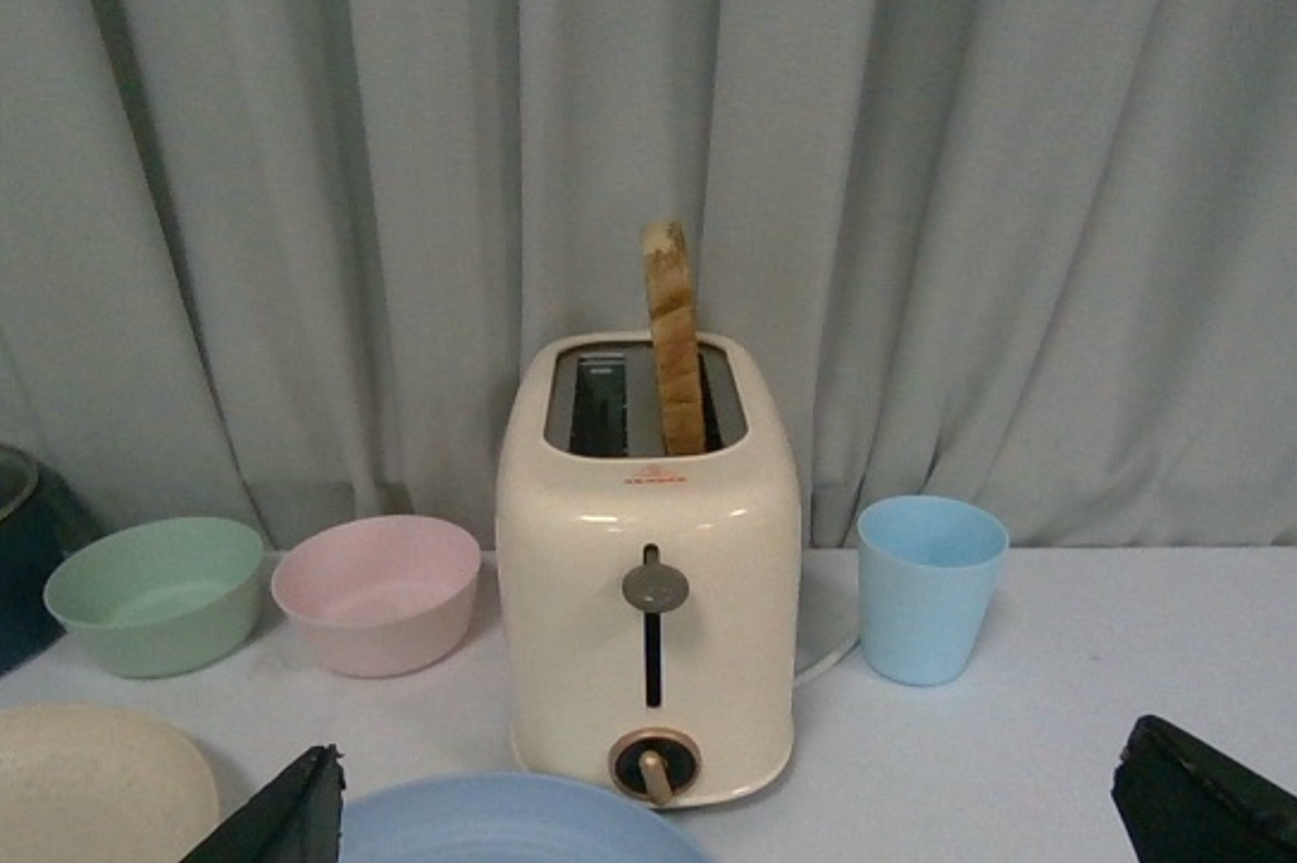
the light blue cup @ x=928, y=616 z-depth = 48.1cm
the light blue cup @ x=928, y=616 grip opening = 6.6cm
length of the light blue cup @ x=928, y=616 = 10.1cm
